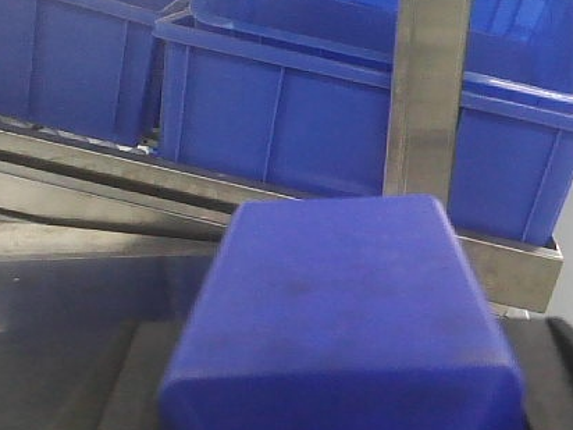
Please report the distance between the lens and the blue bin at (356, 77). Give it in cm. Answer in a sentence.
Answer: The blue bin at (356, 77) is at a depth of 67.4 cm.
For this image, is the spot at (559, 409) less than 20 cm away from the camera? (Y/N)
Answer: Y
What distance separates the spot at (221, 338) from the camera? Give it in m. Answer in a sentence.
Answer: The spot at (221, 338) lies at roughly 0.081 m from the camera.
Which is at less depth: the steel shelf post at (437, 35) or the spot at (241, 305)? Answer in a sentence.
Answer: In the depth comparison of the steel shelf post at (437, 35) and the spot at (241, 305), the closer one is the spot at (241, 305).
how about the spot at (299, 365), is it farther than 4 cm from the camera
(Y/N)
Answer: Y
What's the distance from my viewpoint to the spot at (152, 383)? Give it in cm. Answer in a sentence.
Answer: From where the picture was taken, the spot at (152, 383) is about 9.2 cm away.
